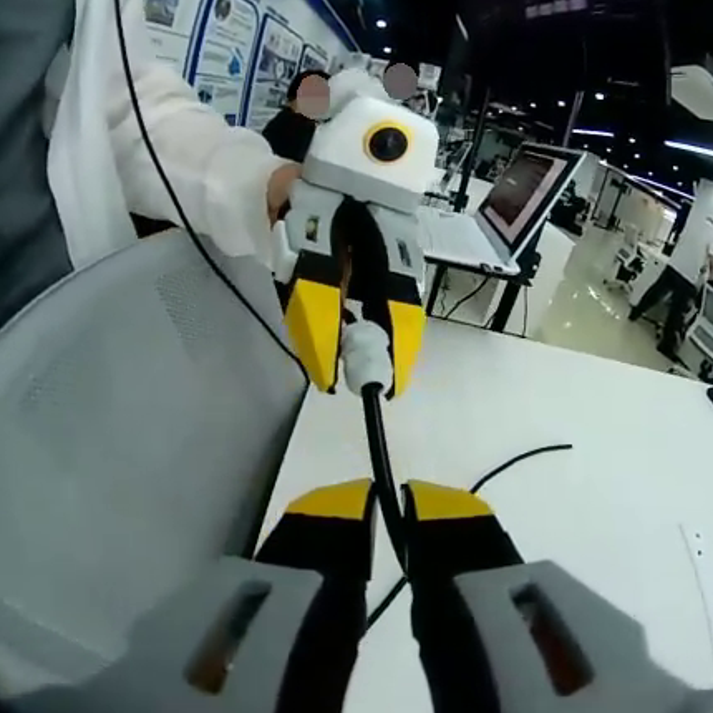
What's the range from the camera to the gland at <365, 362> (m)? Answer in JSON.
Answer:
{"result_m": 0.133}
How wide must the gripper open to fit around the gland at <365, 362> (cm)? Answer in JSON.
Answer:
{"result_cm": 1.9}
